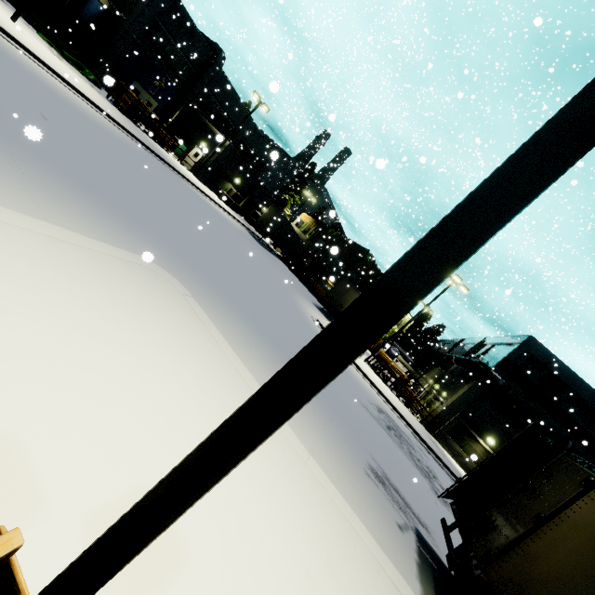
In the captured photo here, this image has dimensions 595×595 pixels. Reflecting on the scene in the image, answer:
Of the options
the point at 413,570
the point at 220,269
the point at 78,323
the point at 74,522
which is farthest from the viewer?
the point at 220,269

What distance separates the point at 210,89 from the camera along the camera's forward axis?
109 ft

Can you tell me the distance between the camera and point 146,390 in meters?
3.71

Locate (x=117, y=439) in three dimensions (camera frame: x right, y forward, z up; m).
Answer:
(-1.79, 2.96, -1.41)

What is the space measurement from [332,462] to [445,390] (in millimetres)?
26087

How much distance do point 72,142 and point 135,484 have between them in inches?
438

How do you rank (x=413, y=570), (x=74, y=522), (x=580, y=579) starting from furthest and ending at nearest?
(x=413, y=570) > (x=580, y=579) > (x=74, y=522)

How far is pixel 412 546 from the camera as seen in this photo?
6922 mm

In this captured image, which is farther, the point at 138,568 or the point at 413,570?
the point at 413,570

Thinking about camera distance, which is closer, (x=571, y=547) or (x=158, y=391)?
(x=158, y=391)

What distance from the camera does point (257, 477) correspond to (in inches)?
163

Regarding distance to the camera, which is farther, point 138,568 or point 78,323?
point 78,323

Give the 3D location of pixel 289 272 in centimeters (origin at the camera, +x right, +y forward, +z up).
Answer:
(-97, 3647, 302)

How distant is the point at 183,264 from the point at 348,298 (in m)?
22.5

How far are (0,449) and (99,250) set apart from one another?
3913 mm

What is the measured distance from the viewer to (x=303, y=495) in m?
4.62

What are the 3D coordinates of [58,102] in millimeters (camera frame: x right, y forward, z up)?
(-9487, 11789, 7718)

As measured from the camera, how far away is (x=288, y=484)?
4.52 meters

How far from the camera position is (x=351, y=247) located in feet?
152

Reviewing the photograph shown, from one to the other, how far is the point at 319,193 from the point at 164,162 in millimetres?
47467

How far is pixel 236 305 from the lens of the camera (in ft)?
33.3

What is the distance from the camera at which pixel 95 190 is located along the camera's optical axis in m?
8.05

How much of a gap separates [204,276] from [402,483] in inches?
370
